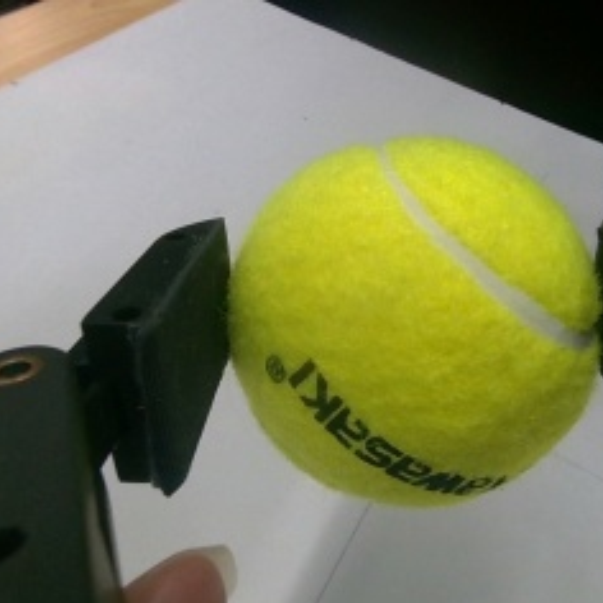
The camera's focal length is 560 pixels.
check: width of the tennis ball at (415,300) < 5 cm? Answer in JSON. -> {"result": false}
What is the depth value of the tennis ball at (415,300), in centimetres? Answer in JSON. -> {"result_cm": 8.2}
